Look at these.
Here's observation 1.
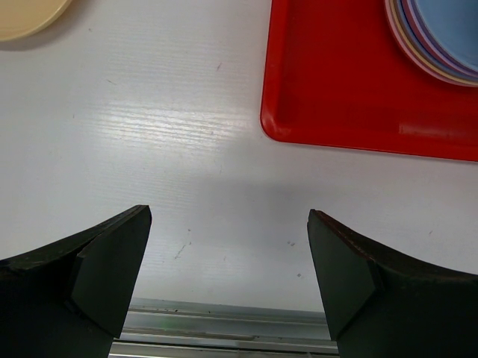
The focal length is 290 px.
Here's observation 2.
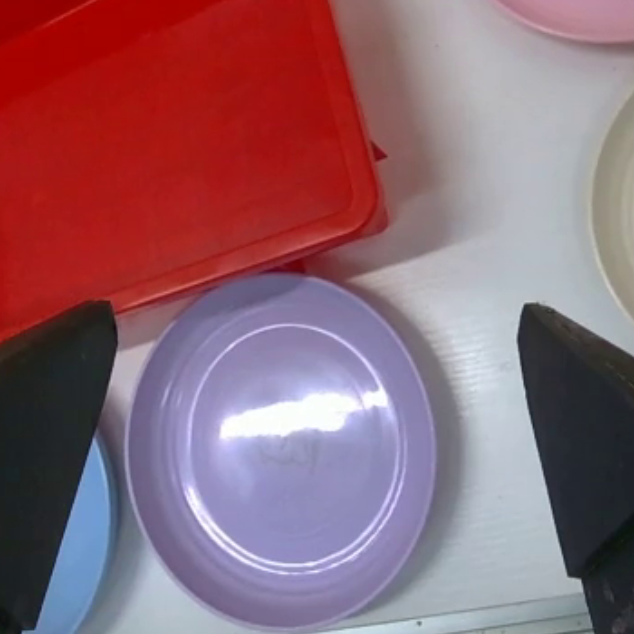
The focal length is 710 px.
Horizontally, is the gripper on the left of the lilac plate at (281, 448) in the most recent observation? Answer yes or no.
No.
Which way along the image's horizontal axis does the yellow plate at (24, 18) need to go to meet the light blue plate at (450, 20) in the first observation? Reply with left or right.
Right.
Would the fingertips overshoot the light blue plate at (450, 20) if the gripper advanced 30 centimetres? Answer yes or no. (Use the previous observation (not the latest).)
Yes.
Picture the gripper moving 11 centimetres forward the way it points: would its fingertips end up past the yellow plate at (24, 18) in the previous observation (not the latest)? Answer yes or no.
No.
